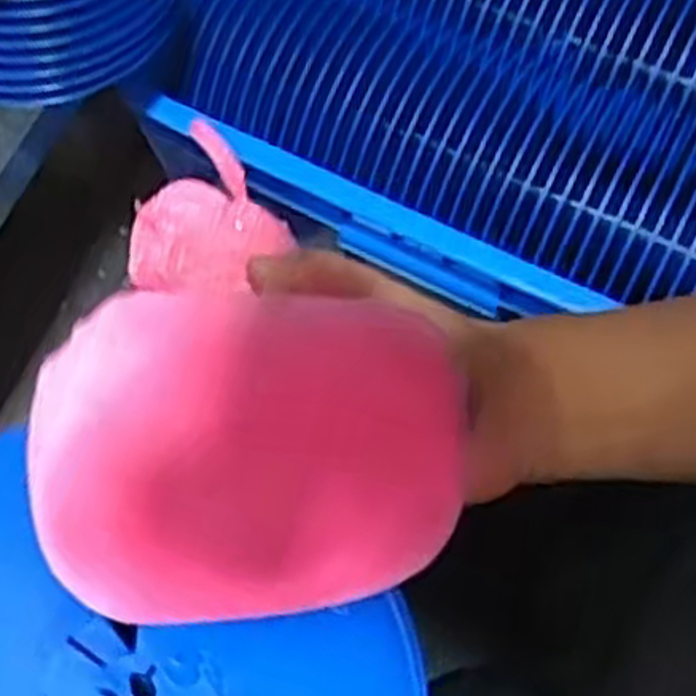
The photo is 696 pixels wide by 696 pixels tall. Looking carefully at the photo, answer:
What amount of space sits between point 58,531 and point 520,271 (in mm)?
432

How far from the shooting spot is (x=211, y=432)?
28.8cm

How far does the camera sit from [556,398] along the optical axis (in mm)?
379

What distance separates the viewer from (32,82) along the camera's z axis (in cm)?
61.2

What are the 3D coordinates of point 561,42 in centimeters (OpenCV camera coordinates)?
(14.4, -20.9, 77.9)

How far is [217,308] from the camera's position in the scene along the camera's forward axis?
0.283 m

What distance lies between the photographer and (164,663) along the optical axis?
33.5cm

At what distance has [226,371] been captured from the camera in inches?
11.12

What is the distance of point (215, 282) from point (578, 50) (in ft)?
1.668

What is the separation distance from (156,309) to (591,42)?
0.572 metres

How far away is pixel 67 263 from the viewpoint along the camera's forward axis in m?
1.023

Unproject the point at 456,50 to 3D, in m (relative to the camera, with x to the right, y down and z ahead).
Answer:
(0.072, -0.199, 0.756)

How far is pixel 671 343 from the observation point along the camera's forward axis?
1.289 ft

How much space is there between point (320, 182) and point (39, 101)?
18.0 cm

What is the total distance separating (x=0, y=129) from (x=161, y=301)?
391 mm

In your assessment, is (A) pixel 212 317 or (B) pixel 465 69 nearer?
(A) pixel 212 317

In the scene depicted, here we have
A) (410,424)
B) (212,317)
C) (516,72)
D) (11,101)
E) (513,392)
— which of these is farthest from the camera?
(516,72)

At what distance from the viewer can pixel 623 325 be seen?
39.8 cm

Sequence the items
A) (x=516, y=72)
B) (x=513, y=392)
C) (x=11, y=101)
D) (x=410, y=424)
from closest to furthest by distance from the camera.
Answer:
(x=410, y=424) → (x=513, y=392) → (x=11, y=101) → (x=516, y=72)

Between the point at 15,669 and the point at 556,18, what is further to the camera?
the point at 556,18

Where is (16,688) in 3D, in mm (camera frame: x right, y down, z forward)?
(-95, 98, 319)

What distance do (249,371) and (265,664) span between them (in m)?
0.102

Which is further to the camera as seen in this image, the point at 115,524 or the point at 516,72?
the point at 516,72
